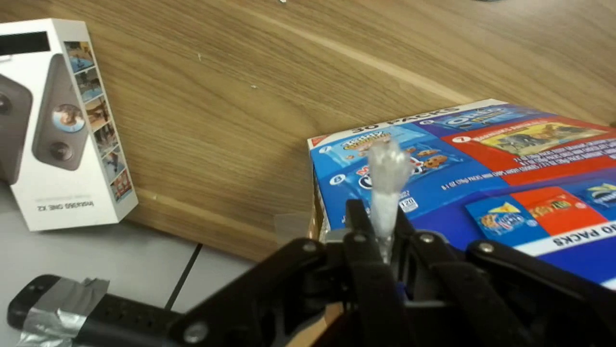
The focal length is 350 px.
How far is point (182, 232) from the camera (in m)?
0.51
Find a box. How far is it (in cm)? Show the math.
Location: (65, 172)
Opposite edges: (20, 22), (79, 226)
Apparent size = sqrt((79 - 20)^2 + (226 - 22)^2) = 212 px
Real size: about 22.5 cm
Depth = focal length * real size / apparent size = 350 * 22.5 / 212 = 37.1 cm
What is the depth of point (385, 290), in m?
0.09
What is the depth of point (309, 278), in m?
0.11
